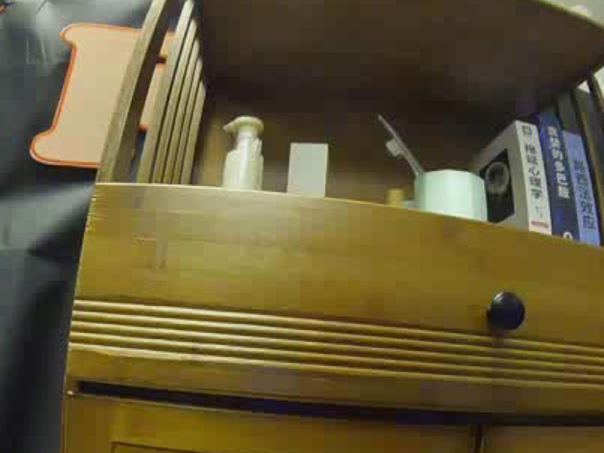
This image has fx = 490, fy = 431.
Where in the image do you see a pump bottle, and how far from the camera (in inches)? (x=242, y=155), 22 inches
Please report the distance between the lens and the point at (x=293, y=437). Round it. ~10 inches
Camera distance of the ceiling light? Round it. Not found
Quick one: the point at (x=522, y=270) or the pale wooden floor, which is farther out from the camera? No pale wooden floor in view
